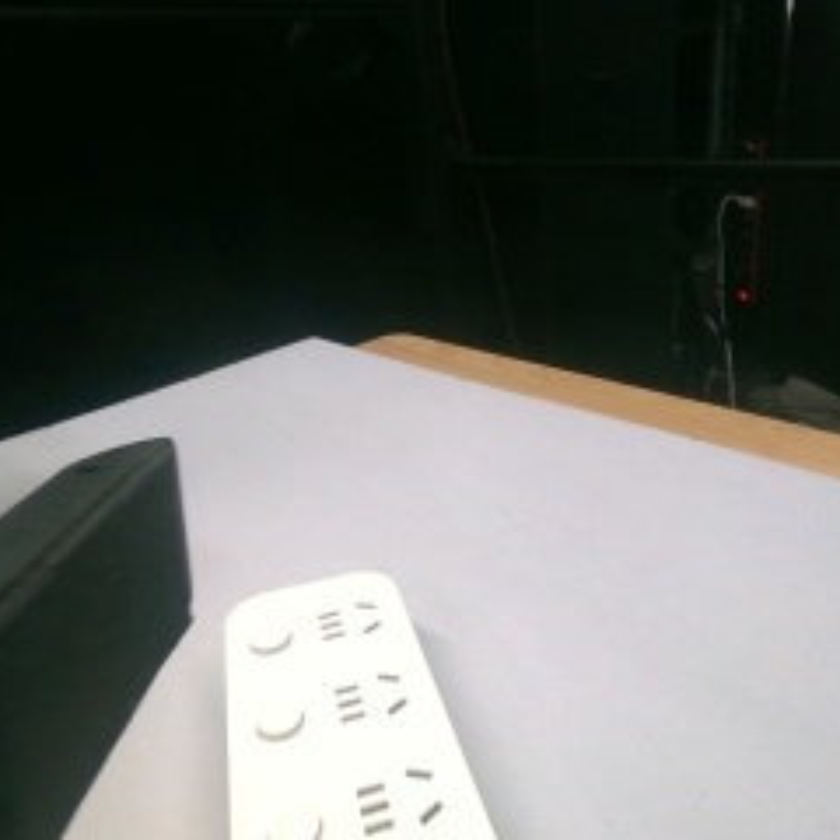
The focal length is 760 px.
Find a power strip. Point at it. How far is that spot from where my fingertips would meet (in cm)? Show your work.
Where the fingertips would meet: pixel (507, 464), depth ≈ 11.2 cm
Power strip: pixel (348, 768), depth ≈ 22.3 cm
Forward = object depth - fingertip depth = 22.3 - 11.2 = 11.1 cm
Right of the fingertips ≈ -3.8 cm
Down from the fingertips ≈ 9.6 cm
Straight-line distance = √(forward² + right² + down²) = √(11.1² + (-3.8)² + 9.6²) = 15.2 cm
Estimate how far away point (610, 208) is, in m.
1.62
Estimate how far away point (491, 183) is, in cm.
147.0
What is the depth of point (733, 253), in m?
2.02
